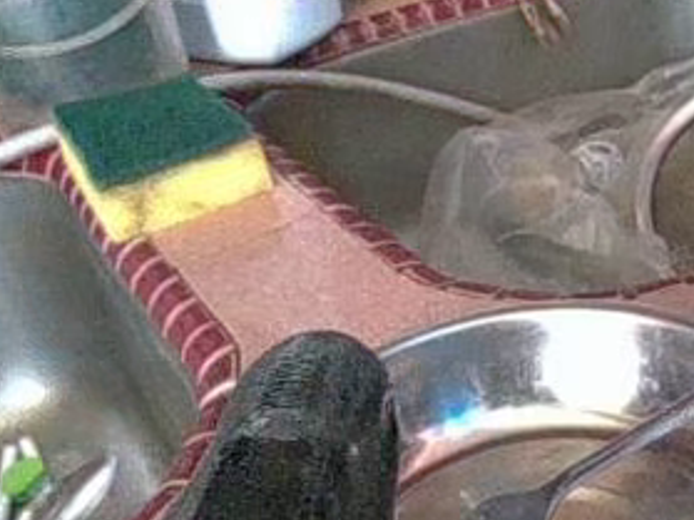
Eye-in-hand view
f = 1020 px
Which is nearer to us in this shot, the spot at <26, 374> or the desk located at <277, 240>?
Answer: The desk located at <277, 240> is closest.
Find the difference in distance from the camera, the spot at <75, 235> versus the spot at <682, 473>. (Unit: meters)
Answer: My estimate is 0.236 m.
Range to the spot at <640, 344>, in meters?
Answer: 0.249 m.
